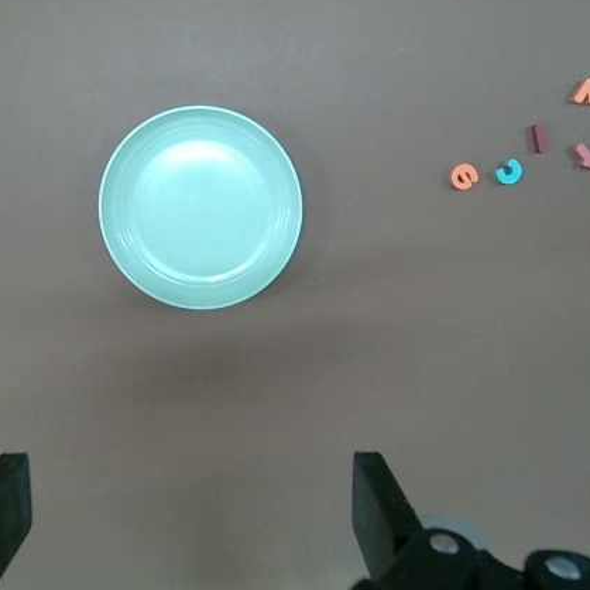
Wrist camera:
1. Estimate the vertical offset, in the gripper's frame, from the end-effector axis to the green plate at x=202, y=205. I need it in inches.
3.2 inches up
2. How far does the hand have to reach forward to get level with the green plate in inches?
15.4 inches
